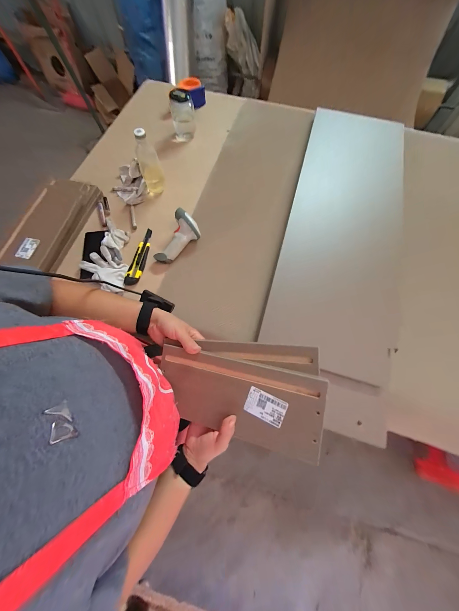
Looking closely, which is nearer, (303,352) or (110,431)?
(110,431)

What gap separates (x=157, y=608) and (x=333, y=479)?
0.976 metres

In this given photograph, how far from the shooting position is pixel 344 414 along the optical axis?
0.462 m

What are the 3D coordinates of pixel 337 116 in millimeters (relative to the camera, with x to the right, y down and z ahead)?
(402, -707, 757)

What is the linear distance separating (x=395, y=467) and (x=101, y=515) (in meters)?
1.517

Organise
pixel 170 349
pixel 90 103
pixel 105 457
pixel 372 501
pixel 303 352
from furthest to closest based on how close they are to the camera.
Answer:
pixel 90 103 → pixel 372 501 → pixel 170 349 → pixel 303 352 → pixel 105 457

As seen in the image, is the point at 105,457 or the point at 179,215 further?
the point at 179,215

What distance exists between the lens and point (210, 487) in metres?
1.102

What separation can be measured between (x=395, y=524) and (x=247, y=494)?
746 millimetres

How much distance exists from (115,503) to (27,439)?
0.347ft

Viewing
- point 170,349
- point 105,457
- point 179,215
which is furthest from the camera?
point 179,215

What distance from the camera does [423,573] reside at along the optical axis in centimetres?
99.3

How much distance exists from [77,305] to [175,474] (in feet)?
1.073

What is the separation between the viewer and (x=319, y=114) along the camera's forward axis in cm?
77.4

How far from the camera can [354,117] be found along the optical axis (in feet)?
2.473

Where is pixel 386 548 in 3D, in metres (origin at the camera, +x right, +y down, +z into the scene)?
(0.862, 1.340, 1.115)

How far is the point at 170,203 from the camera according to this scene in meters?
0.691

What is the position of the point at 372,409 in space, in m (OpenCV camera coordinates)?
(0.339, 0.245, 0.480)

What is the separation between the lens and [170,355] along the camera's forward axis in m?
0.370

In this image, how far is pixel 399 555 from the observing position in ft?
3.533

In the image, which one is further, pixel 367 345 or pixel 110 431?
pixel 367 345

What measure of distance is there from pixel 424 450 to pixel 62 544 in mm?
1575

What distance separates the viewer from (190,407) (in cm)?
35.5
